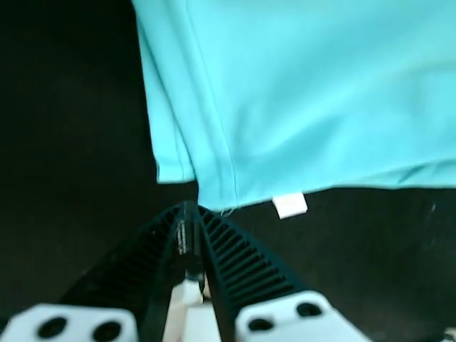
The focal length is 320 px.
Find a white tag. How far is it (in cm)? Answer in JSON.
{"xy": [290, 204], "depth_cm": 18.4}
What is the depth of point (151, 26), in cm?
15.3
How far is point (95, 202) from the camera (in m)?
0.192
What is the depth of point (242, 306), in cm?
8.1
